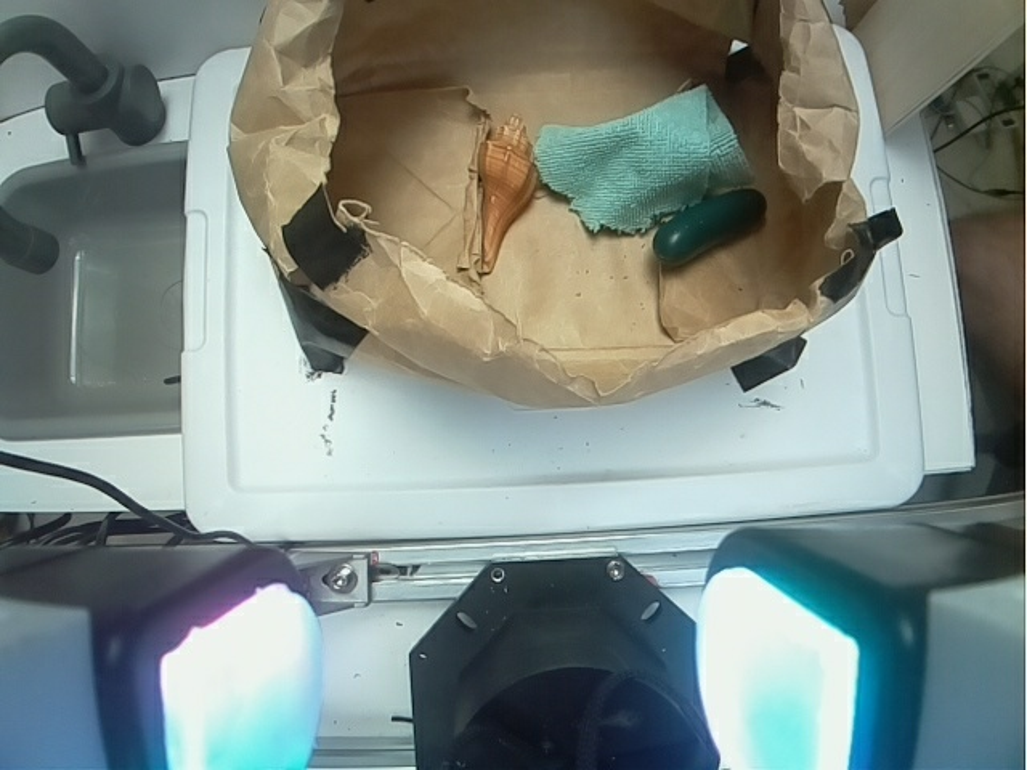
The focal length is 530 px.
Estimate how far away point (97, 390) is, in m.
0.376
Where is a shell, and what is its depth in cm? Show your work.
Position in the image: (504, 182)
Endpoints: (484, 195), (533, 194)
Apparent span = sqrt((533 - 484)**2 + (195 - 194)**2) = 49 px
True span ~ 2.7 cm
Distance from the camera = focal length * true span / apparent span = 530 * 2.7 / 49 = 29.2 cm
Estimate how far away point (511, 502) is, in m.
0.286
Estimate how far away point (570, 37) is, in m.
0.292
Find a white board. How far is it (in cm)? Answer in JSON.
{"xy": [562, 449], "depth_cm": 28.7}
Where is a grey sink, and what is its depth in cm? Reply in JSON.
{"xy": [82, 307], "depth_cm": 38.5}
